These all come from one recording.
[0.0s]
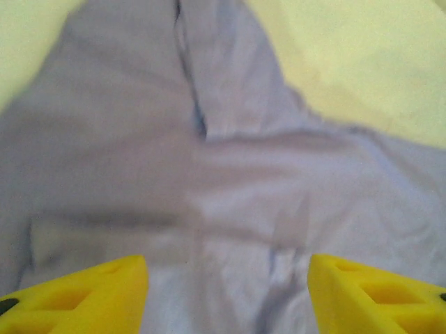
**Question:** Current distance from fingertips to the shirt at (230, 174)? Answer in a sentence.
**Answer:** The separation between the fingertips and the shirt at (230, 174) measures 11.3 cm.

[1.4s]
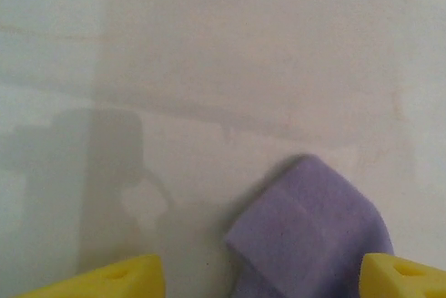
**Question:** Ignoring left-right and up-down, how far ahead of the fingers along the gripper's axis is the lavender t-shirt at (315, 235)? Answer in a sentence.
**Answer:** The along-axis distance from the fingertips to the lavender t-shirt at (315, 235) works out to 1.7 cm.

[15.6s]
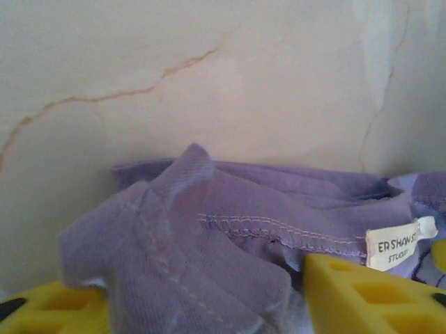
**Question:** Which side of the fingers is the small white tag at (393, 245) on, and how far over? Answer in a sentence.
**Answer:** The lateral move that lines the hand up with the small white tag at (393, 245) is 6.5 cm right.

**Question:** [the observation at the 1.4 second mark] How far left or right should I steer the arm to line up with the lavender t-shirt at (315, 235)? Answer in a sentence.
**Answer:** Taken left-right from the claw, the lavender t-shirt at (315, 235) is located 1.6 cm right.

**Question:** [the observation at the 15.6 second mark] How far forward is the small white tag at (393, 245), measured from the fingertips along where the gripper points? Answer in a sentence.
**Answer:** The approach-axis offset between the TCP and the small white tag at (393, 245) is 1.4 cm.

